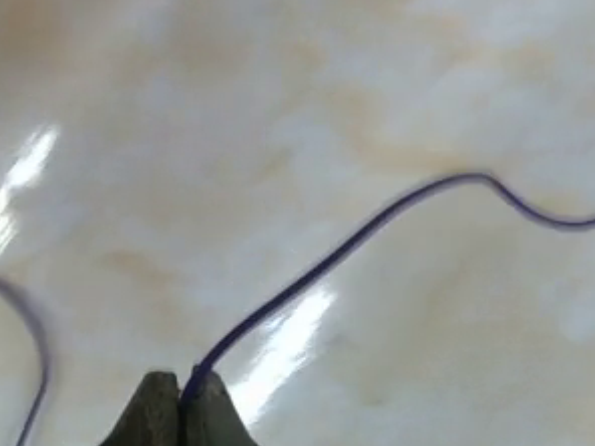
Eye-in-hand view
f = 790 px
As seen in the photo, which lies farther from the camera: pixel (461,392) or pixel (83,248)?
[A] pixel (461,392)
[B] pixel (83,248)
A
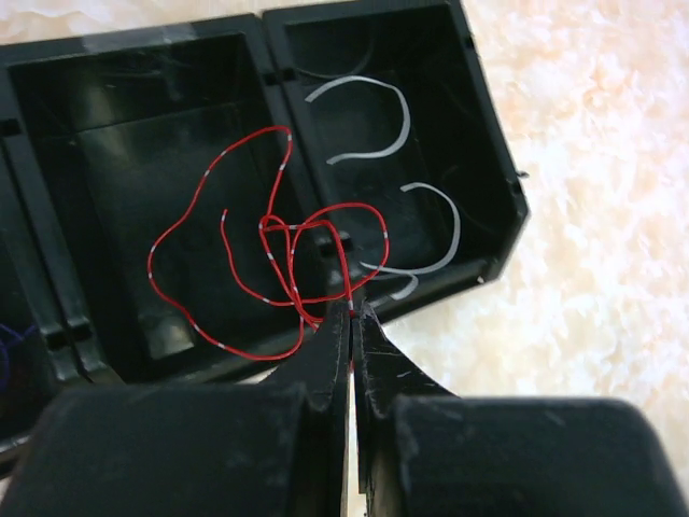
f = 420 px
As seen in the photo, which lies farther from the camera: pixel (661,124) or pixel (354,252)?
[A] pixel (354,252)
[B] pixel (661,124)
B
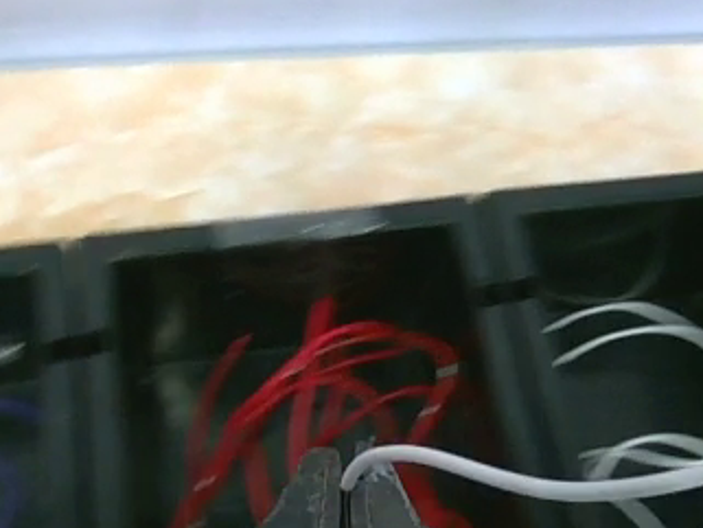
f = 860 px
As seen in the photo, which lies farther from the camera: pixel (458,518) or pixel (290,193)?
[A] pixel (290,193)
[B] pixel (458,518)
A
